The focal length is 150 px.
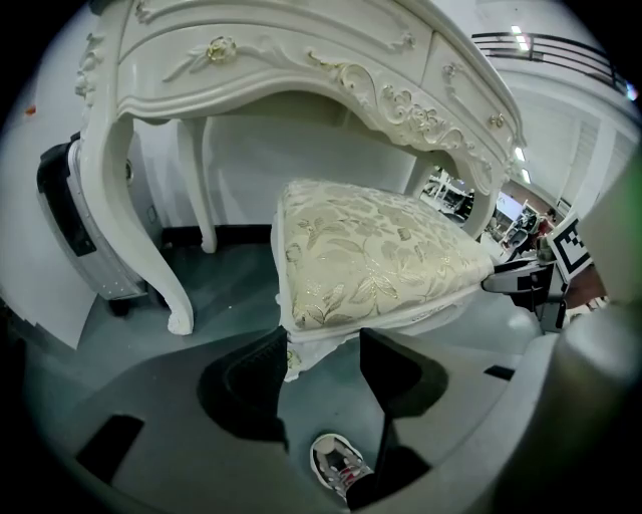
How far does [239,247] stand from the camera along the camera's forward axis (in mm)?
663

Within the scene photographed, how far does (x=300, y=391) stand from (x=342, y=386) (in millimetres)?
117

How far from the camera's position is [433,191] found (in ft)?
13.19

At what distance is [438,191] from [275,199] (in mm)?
5408

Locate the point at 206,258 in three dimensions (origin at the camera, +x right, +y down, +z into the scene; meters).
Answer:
(-0.516, 0.013, 0.570)

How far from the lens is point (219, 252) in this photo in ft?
2.01

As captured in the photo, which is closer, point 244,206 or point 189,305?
point 189,305

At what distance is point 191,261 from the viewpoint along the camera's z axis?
0.54m

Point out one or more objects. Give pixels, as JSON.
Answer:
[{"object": "stool", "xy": [371, 251]}, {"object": "grey case", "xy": [80, 221]}]

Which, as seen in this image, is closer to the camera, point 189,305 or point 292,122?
point 189,305

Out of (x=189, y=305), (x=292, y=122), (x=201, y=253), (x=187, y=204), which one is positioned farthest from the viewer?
(x=201, y=253)

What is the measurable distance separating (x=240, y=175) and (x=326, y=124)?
35.9 centimetres

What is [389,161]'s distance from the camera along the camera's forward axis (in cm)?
59.1

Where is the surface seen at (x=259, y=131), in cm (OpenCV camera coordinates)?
(-21.8, -42.1, 40.5)

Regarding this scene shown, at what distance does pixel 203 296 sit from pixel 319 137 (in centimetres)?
71.2

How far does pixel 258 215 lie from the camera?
63.2 cm

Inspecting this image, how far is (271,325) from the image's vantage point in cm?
44.8

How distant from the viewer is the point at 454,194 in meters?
3.64
